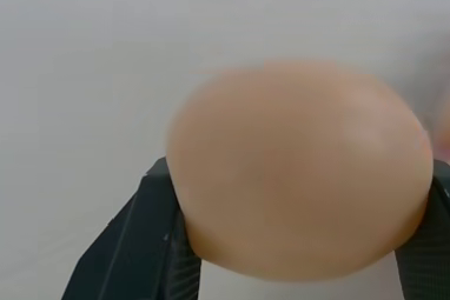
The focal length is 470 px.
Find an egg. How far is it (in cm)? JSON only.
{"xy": [299, 159], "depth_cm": 7.1}
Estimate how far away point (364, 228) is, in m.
0.071
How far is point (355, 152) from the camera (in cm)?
7.2
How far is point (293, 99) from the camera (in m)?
0.077
